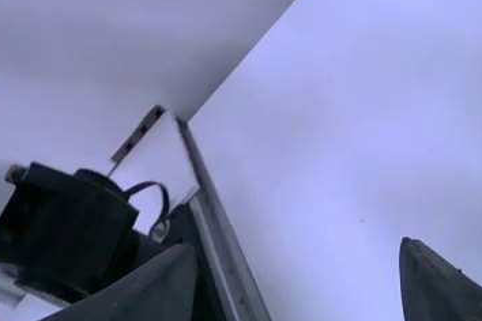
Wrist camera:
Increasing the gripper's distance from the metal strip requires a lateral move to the right.
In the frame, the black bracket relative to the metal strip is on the left.
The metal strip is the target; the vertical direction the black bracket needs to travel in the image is down.
